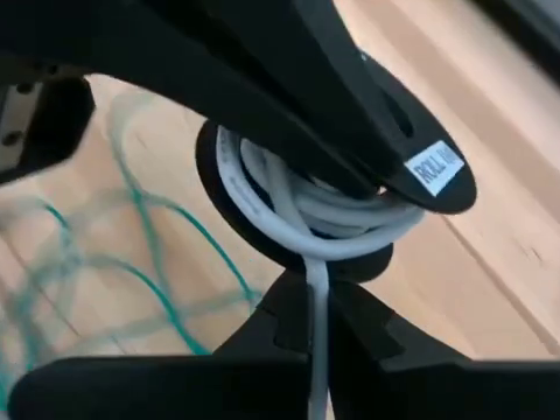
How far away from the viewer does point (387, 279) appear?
0.213 metres

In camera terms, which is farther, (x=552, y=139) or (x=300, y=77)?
(x=552, y=139)

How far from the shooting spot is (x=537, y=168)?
0.249 metres

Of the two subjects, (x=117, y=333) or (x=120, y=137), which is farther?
(x=120, y=137)

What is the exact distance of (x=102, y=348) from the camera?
0.183 m

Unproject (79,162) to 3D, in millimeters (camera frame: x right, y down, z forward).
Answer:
(-113, -27, 211)

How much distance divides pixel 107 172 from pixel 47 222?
0.133ft

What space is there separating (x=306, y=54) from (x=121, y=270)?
168mm

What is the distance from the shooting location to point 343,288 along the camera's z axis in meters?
0.085

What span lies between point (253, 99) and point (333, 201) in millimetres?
34

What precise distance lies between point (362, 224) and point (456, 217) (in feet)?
0.544

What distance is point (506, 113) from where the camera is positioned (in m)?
0.260

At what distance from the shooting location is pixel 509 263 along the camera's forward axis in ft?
0.739

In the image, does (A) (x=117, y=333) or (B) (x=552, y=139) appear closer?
(A) (x=117, y=333)

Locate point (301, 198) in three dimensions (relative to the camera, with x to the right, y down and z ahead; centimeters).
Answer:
(0.5, -0.3, 8.7)

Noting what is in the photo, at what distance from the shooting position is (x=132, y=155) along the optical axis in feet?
0.709

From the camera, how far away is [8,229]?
19.5 cm

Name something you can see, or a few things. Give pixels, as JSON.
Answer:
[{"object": "white cord", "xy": [315, 210]}]
